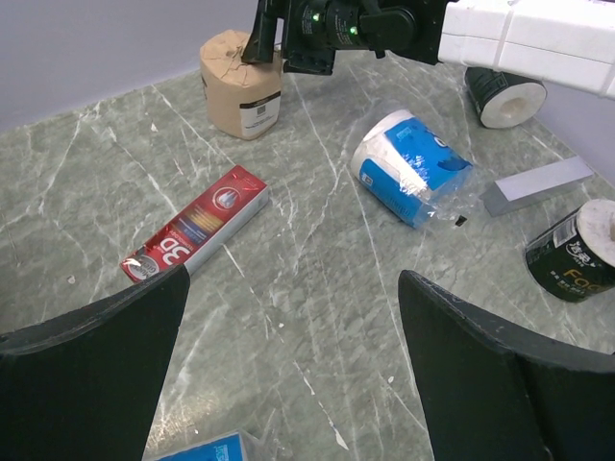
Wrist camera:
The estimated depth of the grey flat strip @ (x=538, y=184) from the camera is 21 in.
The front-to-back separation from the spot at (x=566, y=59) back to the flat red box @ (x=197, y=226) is 7 in.
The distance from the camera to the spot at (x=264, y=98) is 20 in.
